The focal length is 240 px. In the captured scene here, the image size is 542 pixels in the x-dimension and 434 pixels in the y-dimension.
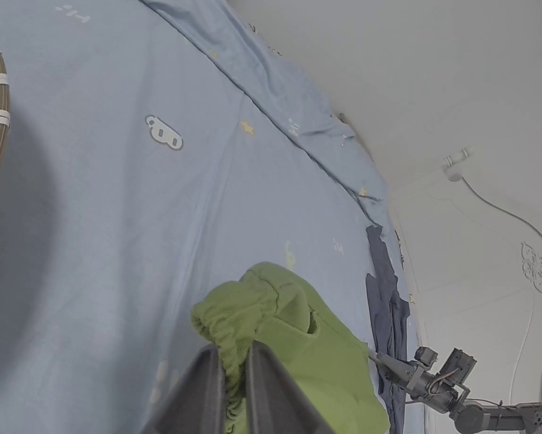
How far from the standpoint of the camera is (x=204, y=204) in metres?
0.261

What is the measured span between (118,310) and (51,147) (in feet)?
0.465

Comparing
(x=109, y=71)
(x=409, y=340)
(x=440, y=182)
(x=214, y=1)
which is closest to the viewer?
(x=109, y=71)

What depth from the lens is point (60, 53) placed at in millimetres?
170

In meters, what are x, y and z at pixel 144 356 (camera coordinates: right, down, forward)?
(-0.090, 0.103, 0.148)

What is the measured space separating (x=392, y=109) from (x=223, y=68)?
60.37 inches

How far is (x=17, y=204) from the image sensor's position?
0.368 ft

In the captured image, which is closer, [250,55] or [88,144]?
[88,144]

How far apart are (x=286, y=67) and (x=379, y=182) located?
21.91 inches

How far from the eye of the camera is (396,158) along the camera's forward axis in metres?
1.534

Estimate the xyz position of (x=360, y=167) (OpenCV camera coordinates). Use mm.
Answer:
(301, -162, 795)

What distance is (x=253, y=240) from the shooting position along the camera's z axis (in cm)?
30.5

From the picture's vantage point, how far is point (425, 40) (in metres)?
1.172

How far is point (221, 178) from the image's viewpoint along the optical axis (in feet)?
0.993

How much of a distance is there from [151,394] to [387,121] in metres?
1.948

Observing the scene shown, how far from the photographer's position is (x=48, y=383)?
0.091m

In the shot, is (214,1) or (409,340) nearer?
(214,1)

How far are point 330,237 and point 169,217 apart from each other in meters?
0.365

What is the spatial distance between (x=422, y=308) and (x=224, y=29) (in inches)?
47.50

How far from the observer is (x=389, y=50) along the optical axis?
1262 mm

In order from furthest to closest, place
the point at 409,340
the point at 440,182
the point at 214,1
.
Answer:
1. the point at 440,182
2. the point at 409,340
3. the point at 214,1

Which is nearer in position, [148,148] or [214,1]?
[148,148]

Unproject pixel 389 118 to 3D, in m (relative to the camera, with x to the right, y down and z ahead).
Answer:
(0.862, -0.693, 1.624)
